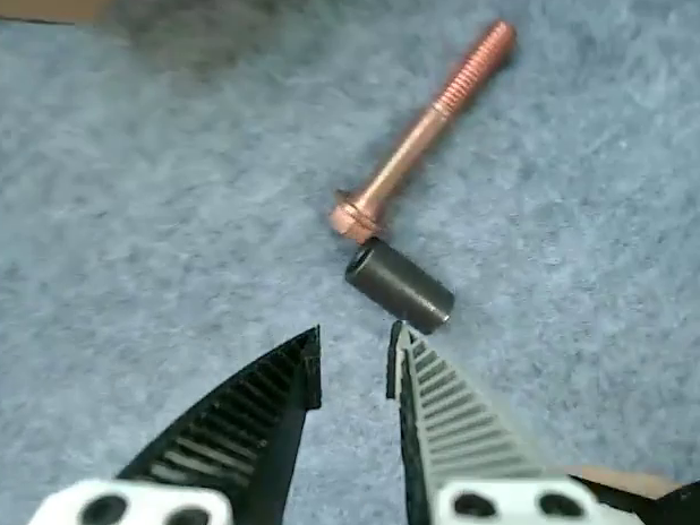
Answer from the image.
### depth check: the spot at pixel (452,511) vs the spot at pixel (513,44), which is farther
The spot at pixel (513,44) is the farther one.

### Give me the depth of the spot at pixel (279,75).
14.1 cm, roughly.

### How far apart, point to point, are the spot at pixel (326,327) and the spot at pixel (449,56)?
That's roughly 9.2 cm.

